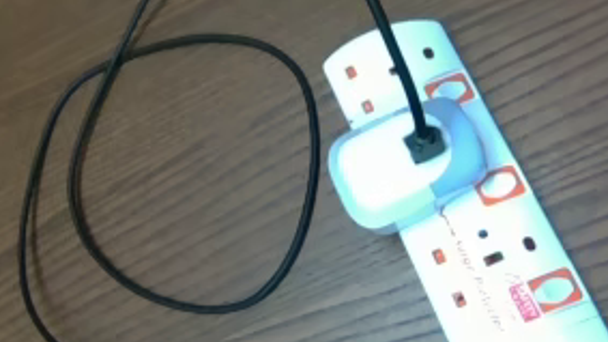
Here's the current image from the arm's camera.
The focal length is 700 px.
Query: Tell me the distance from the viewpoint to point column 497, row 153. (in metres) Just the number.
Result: 0.357
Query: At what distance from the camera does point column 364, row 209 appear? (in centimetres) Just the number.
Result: 33.6
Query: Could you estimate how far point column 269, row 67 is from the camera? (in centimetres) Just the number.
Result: 43.2
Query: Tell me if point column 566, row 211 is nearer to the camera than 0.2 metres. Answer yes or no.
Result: No
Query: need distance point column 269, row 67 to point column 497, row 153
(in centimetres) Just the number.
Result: 14.8
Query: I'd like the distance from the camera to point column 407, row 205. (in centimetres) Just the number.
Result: 33.0
